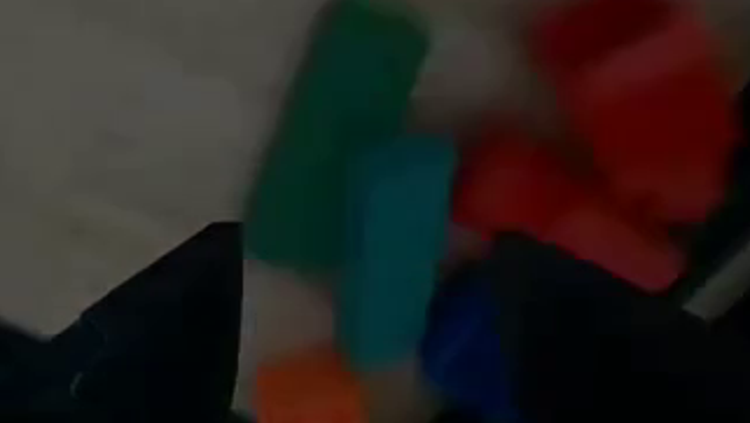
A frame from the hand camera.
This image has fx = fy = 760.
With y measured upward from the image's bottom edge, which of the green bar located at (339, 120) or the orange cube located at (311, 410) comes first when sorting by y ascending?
The orange cube
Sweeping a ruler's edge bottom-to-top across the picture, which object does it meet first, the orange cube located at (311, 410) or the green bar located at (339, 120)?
The orange cube
